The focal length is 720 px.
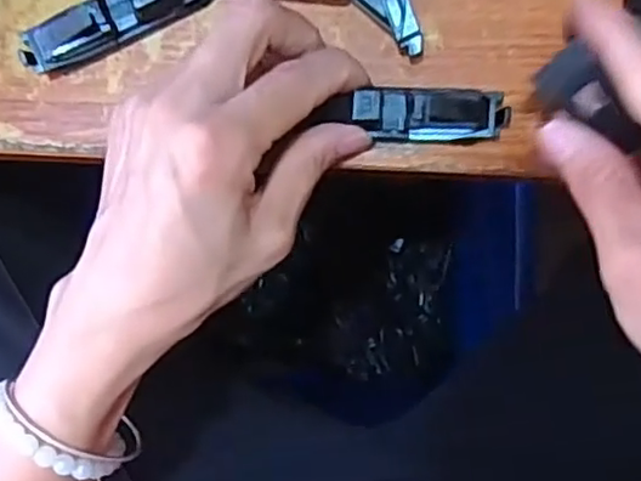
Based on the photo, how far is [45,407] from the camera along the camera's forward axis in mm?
251

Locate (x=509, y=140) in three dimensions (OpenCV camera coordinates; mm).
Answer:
(69, -36, 287)

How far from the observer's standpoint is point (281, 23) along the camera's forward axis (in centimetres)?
24.7

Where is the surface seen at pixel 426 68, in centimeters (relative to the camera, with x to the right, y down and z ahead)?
(3.8, -6.3, 28.7)

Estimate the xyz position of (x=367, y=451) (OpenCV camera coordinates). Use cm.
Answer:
(2.7, 12.8, 42.9)

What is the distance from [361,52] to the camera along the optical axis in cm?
28.7

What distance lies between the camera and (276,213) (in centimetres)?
25.1

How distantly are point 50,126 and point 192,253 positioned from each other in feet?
0.31

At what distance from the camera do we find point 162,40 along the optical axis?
0.28 metres

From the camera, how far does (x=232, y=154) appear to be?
0.734 ft

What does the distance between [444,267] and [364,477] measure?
389 mm

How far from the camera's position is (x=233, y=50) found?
0.24 meters

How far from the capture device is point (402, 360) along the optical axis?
0.76m

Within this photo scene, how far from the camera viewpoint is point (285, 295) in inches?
30.76

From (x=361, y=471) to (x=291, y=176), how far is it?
231 millimetres

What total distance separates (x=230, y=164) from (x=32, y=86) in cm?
10.7
